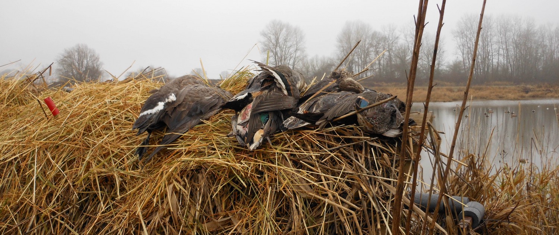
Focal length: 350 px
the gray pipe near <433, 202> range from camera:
1.3 meters
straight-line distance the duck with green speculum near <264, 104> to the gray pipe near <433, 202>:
0.8 meters
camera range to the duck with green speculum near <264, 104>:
1.5 meters
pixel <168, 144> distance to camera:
1.5 meters
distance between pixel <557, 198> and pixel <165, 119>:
2.0 meters
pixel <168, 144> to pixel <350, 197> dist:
0.8 meters
